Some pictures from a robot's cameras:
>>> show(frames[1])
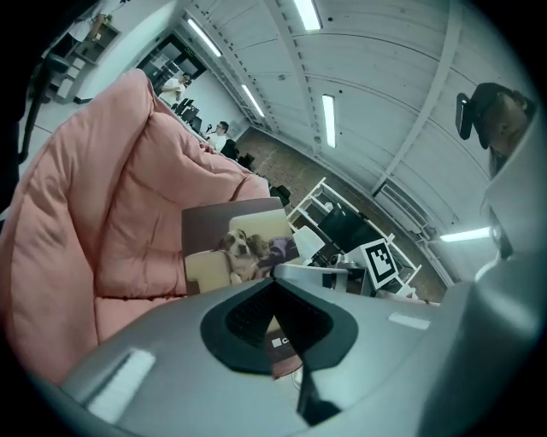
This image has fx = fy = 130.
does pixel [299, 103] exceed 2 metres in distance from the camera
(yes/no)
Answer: yes
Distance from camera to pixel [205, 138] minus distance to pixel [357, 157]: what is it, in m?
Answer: -0.71
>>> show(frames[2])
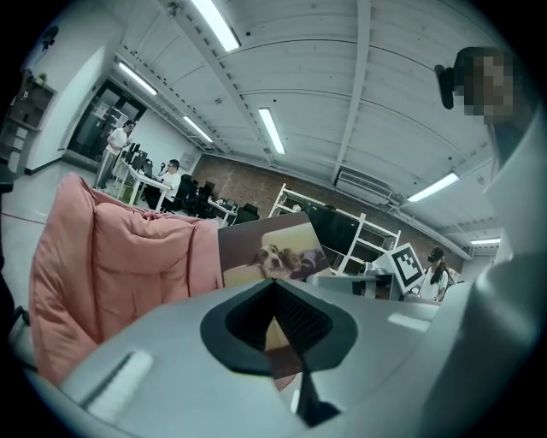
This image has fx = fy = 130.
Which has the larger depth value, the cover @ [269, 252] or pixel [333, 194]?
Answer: pixel [333, 194]
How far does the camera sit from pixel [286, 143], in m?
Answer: 3.05
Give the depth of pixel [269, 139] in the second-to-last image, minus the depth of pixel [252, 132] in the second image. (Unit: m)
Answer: 1.95
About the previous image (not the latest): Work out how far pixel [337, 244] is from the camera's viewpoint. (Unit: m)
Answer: 2.47
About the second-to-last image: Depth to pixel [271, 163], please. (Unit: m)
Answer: 4.50
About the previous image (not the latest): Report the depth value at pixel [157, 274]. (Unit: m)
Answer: 0.27
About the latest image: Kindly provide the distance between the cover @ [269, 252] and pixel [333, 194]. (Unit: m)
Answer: 3.89
